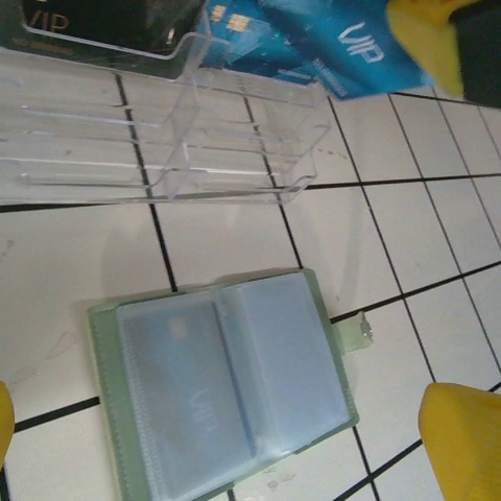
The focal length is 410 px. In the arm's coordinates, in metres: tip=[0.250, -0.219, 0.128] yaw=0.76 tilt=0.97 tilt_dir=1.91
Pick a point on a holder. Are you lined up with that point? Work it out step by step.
Holder: at (227, 391)
Going straight down, the gripper lands at: (79, 411)
Offset right in the image ≈ 0.073 m
Offset up in the image ≈ 0.010 m
Image right, in the arm's axes = (cos(yaw), sin(yaw)) = (cos(0.76), sin(0.76)) = (0.725, 0.689)
Image up, in the arm's axes = (-sin(yaw), cos(yaw)) = (-0.689, 0.725)
Move = offset right × image right + offset up × image up = 0.073 × (0.725, 0.689) + 0.010 × (-0.689, 0.725) = (0.046, 0.058) m
New position = tip + move = (0.250, -0.219) + (0.046, 0.058) = (0.296, -0.161) m
Distance to move = √(0.046² + 0.058²) = 0.074 m
Lined up (within 0.02 m)? 0.074 ≥ 0.02, so no
